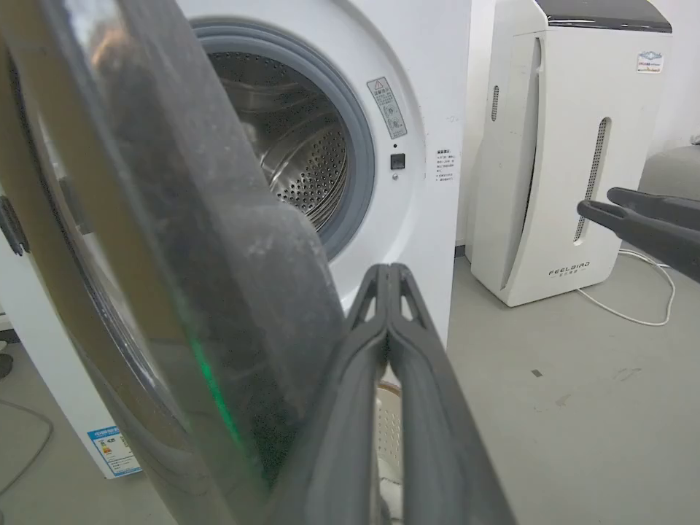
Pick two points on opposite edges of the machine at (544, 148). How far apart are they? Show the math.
True span ≈ 40.9 cm
Edge pixels: (482, 140), (643, 161)
Span in the image = √((643 - 482)² + (161 - 140)²) = 162 px
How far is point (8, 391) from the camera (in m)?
0.716
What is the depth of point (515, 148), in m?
0.833
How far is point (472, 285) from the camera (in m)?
1.094
